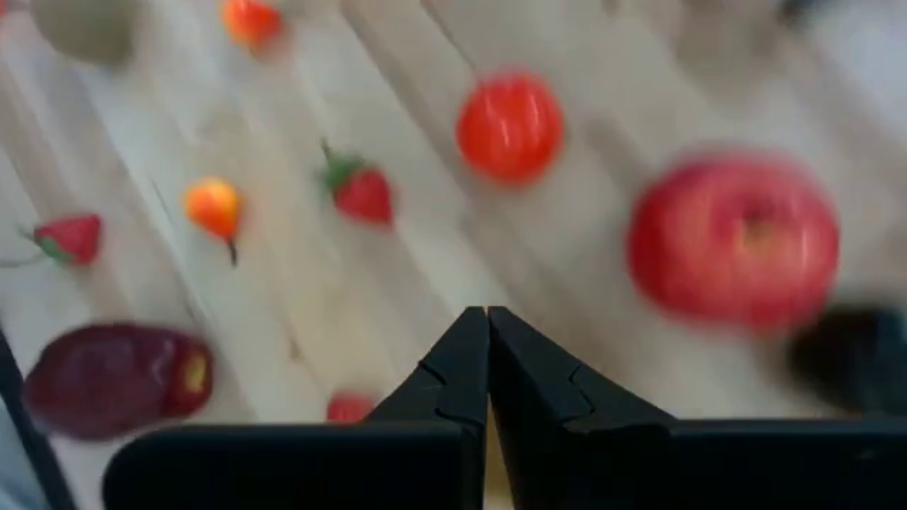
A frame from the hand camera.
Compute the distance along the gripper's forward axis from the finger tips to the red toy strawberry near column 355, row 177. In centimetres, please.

14.9 cm.

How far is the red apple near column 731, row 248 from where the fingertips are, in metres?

0.111 m.

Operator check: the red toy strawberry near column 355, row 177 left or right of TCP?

Left.

